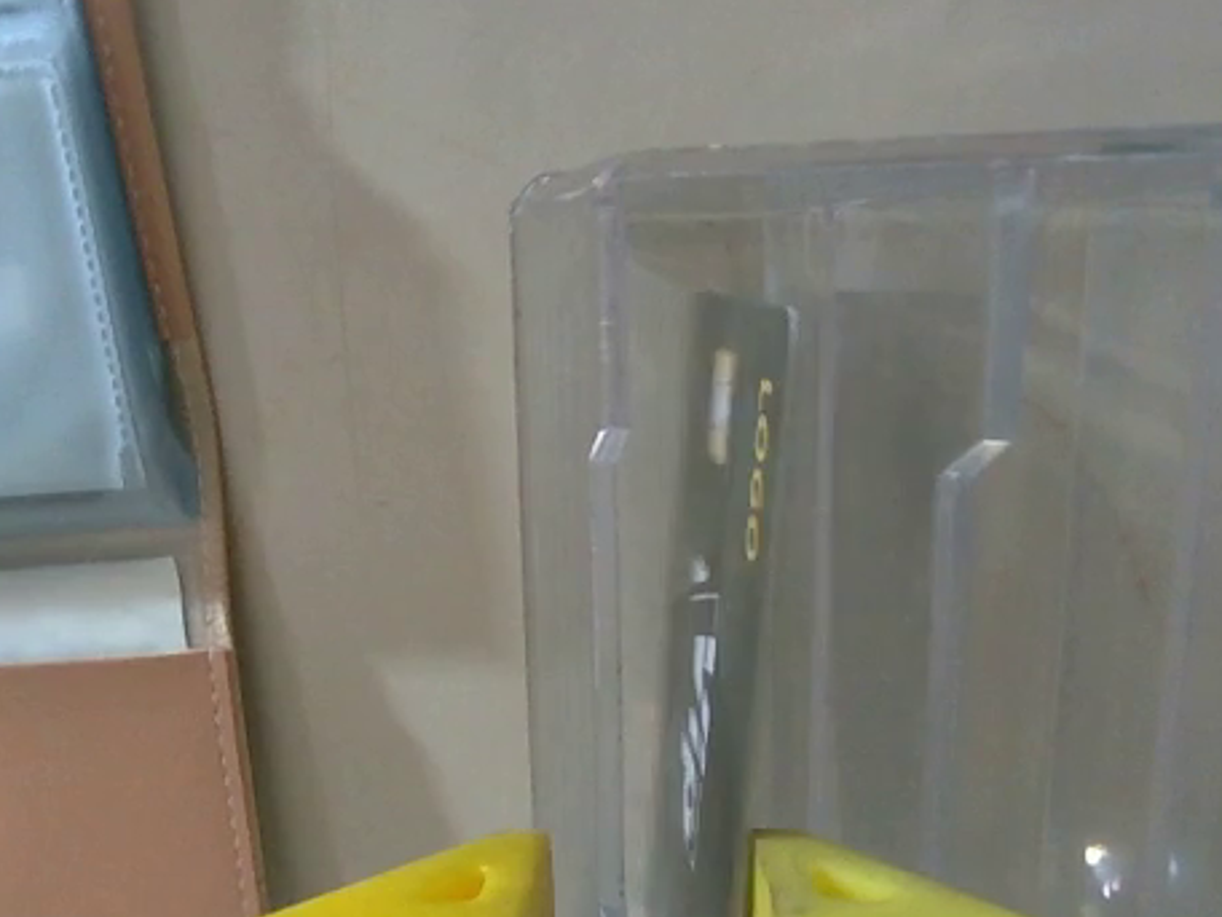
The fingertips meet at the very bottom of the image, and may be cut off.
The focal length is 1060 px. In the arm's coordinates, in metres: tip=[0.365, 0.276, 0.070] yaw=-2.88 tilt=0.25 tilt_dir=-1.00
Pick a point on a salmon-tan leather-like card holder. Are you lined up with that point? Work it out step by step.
Salmon-tan leather-like card holder: at (1, 840)
Where the gripper would land: (676, 686)
Offset right in the picture ≈ -0.097 m
Offset up in the picture ≈ -0.027 m
Picture right, in the arm's axes = (cos(yaw), sin(yaw)) = (cos(-2.88), sin(-2.88)) = (-0.966, -0.259)
Picture up, in the arm's axes = (-sin(yaw), cos(yaw)) = (0.259, -0.966)
Move = offset right × picture right + offset up × picture up = -0.097 × (-0.966, -0.259) + (-0.027) × (0.259, -0.966) = (0.087, 0.051) m
Goal = tip + move = (0.365, 0.276) + (0.087, 0.051) = (0.452, 0.327) m
Distance to move = √(0.087² + 0.051²) = 0.101 m
Lined up (within 0.02 m)? 0.101 ≥ 0.02, so no
